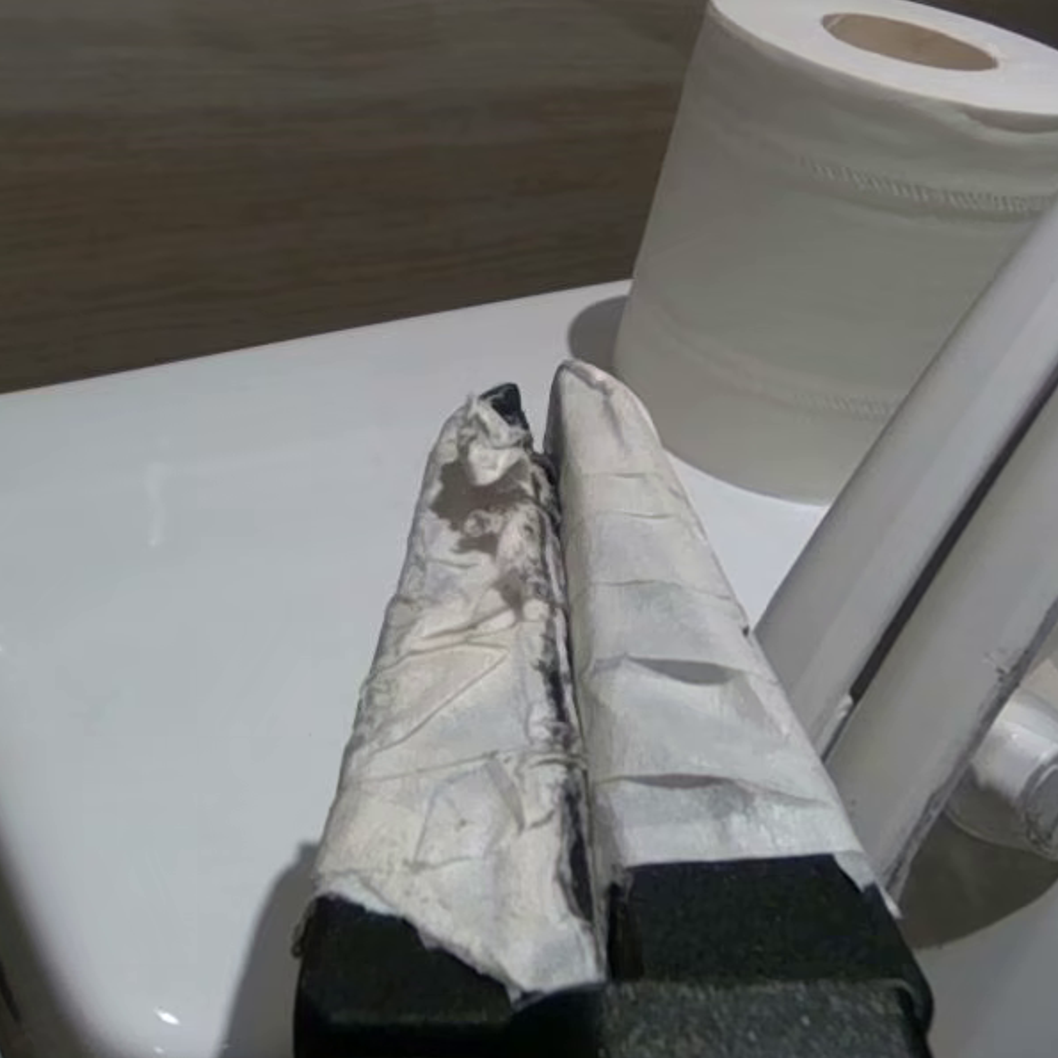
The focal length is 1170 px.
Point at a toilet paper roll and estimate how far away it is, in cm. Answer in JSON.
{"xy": [834, 219], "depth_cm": 26.2}
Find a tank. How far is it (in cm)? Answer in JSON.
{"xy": [141, 571], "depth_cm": 23.8}
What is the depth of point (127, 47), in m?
0.351
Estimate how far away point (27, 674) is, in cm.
21.1
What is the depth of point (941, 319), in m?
0.273
